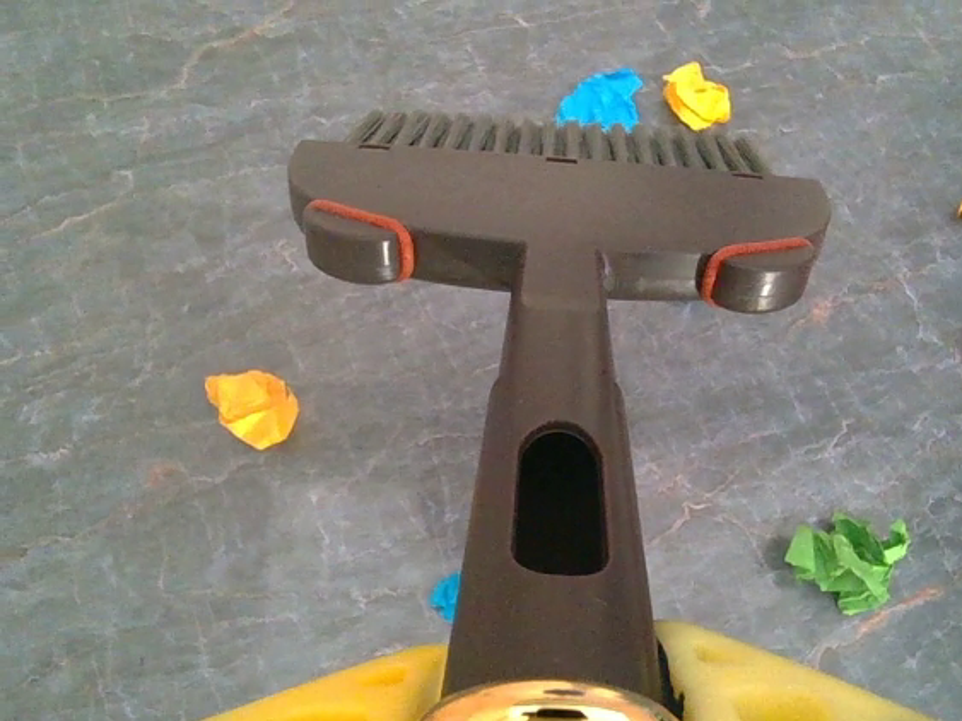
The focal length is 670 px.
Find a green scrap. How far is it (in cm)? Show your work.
Position in the image: (848, 562)
Opposite edges: (794, 536), (890, 573)
Size in pixels = √((890 − 794)² + (573 − 536)²) = 103 px
Actual size ≈ 5.1 cm
Depth = focal length × actual size / size in pixels = 670 × 5.1 / 103 = 33.2 cm
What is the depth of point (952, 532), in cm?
35.7
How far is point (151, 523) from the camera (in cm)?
33.3
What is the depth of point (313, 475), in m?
0.347
